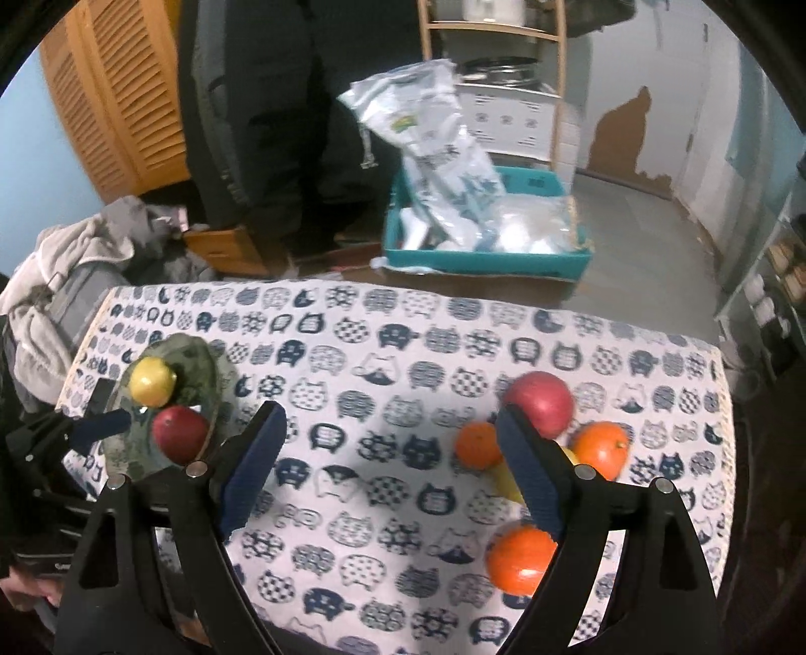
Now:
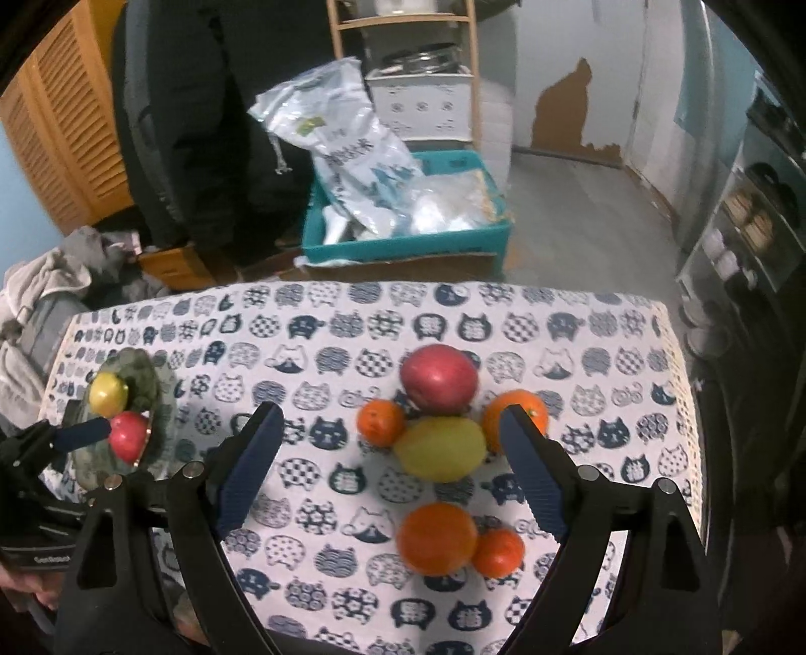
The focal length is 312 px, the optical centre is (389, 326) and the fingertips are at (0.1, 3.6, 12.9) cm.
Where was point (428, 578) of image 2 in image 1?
[507, 596]
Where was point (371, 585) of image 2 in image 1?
[452, 605]
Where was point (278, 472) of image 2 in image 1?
[365, 490]
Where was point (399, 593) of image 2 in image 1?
[478, 611]
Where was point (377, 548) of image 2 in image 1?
[460, 569]
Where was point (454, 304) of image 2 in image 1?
[550, 331]
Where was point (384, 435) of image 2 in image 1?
[482, 458]
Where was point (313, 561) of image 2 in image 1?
[394, 582]
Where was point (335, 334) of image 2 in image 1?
[430, 348]
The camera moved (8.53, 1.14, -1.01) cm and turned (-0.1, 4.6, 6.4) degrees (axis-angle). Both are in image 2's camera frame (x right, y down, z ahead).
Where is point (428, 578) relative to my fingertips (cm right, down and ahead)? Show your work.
In image 1: (507, 596)
Lens distortion: too large to triangulate
Depth by eye ≈ 21.1 cm
Right of the camera ≈ 3.5 cm
Down from the camera ≈ 22.6 cm
Offset = (right, down, depth) − fingertips = (3.5, 22.6, 21.1) − (0.1, 3.6, 12.9) = (3.4, 19.0, 8.2) cm
Between the fingers? no
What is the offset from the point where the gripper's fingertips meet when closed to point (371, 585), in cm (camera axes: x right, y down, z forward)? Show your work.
In image 1: (452, 605)
Lens distortion: too large to triangulate
Depth by eye ≈ 21.0 cm
Right of the camera ≈ -1.6 cm
Down from the camera ≈ 23.6 cm
Offset = (right, down, depth) − fingertips = (-1.6, 23.6, 21.0) − (0.1, 3.6, 12.9) = (-1.7, 20.0, 8.1) cm
Between the fingers? no
